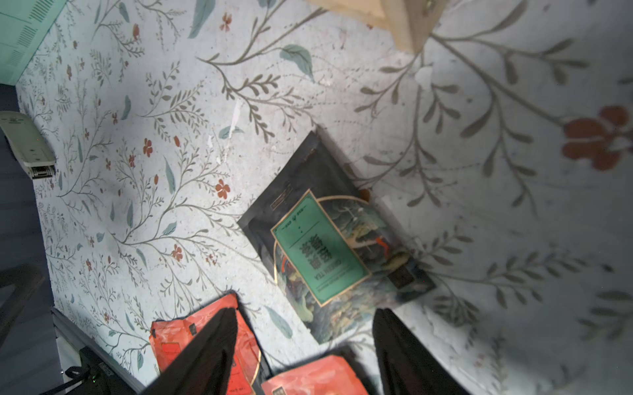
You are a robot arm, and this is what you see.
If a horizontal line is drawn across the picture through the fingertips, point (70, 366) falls below it.
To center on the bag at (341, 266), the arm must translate right.
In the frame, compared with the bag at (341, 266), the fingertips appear lower.
